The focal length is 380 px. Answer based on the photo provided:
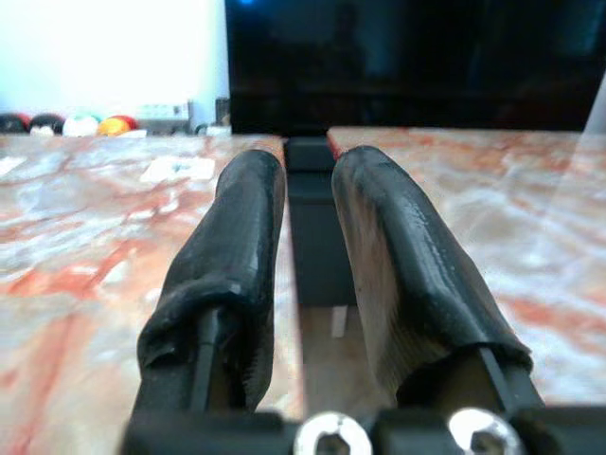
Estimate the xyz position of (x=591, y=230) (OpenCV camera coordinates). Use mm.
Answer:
(292, 5, 381)

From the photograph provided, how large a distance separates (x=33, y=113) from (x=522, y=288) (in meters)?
1.214

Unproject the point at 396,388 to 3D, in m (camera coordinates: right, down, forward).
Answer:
(0.017, 0.032, 0.073)

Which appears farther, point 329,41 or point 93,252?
point 329,41

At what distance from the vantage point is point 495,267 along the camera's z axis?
31.3cm

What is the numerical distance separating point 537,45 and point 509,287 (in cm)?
87.1

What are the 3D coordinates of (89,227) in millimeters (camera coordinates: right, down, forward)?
(-210, 2, 360)

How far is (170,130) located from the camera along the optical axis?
1030mm

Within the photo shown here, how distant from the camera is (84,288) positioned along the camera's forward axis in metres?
0.276

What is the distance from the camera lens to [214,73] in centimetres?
99.9

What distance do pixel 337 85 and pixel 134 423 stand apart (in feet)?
3.066

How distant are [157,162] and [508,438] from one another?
564mm

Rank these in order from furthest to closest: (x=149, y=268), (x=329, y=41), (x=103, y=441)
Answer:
(x=329, y=41)
(x=149, y=268)
(x=103, y=441)

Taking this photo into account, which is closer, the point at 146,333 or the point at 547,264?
the point at 146,333

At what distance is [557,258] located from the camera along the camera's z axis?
1.084ft

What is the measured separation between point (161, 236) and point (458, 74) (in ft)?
2.785

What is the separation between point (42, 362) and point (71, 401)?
0.041 m

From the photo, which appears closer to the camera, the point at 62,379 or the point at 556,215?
the point at 62,379

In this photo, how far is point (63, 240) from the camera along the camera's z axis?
0.338m

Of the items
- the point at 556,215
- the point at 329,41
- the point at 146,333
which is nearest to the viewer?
the point at 146,333

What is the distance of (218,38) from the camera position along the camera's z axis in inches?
37.76

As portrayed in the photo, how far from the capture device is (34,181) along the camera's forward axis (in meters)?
0.470

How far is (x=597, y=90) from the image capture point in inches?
37.78
